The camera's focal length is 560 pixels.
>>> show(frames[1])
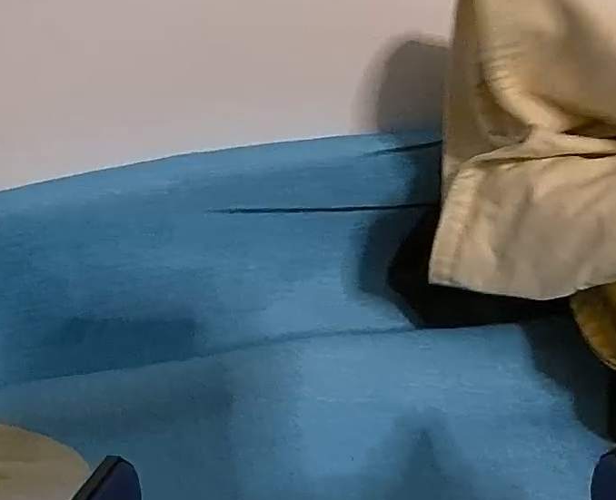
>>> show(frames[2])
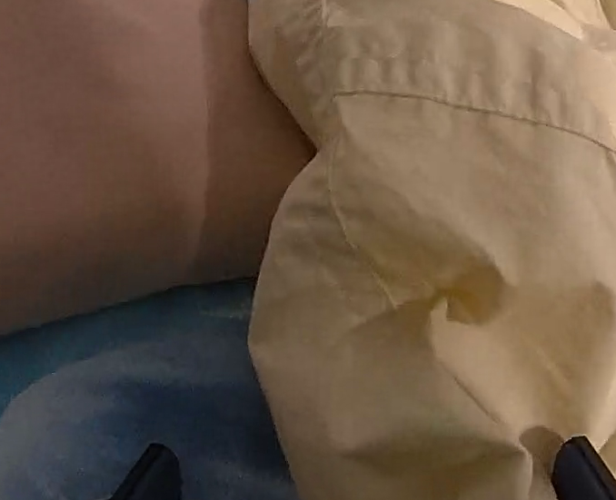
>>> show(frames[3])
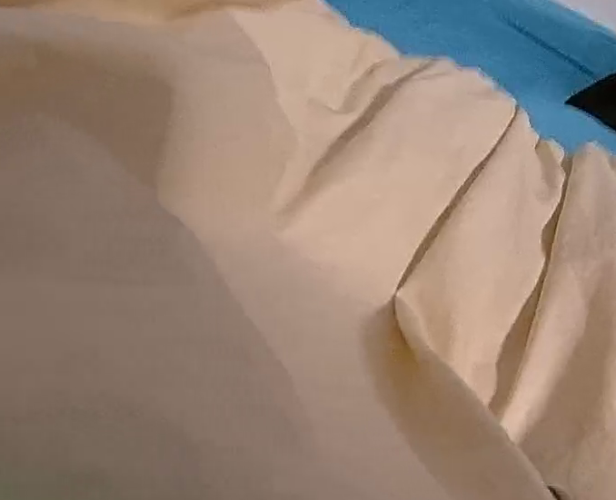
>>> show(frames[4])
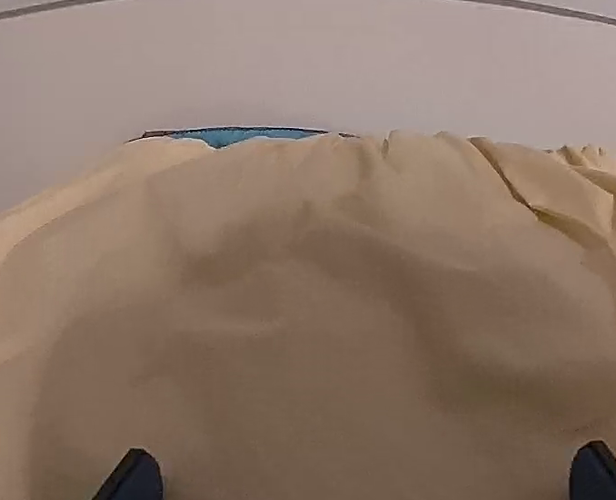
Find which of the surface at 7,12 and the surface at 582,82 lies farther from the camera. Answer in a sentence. Between the surface at 7,12 and the surface at 582,82, the more distant from the lens is the surface at 7,12.
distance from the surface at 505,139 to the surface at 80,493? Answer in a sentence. The actual distance between the surface at 505,139 and the surface at 80,493 is close to 30 centimeters.
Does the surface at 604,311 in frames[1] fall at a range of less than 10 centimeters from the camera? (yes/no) No.
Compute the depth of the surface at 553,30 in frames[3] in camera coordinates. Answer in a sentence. The distance between the camera and the surface at 553,30 in frames[3] comes out to 33 centimeters.
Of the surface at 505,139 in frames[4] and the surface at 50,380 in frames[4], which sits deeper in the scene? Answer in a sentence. Ranking the surface at 505,139 in frames[4] and the surface at 50,380 in frames[4] by depth, the farther comes out as the surface at 505,139 in frames[4].
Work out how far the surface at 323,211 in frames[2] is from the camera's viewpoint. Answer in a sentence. Seen from the camera, the surface at 323,211 in frames[2] lies at a depth of 12 centimeters.
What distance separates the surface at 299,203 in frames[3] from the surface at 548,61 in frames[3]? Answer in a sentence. A straight line from the surface at 299,203 in frames[3] to the surface at 548,61 in frames[3] would be 29 centimeters long.
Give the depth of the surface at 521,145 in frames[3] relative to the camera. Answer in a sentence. The camera sees the surface at 521,145 in frames[3] at a depth of 18 centimeters.
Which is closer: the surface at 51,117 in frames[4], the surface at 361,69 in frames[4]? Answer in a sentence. Between the surface at 51,117 in frames[4] and the surface at 361,69 in frames[4], the lens is nearest to the surface at 361,69 in frames[4].
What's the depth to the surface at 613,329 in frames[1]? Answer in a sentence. The surface at 613,329 in frames[1] sits 16 centimeters from the camera.
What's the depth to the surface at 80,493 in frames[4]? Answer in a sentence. The surface at 80,493 in frames[4] lies at roughly 12 centimeters from the camera.
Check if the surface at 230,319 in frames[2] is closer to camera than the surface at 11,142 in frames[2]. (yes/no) No.
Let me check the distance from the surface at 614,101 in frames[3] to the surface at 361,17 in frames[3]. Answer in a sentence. The distance of the surface at 614,101 in frames[3] from the surface at 361,17 in frames[3] is about 19 centimeters.
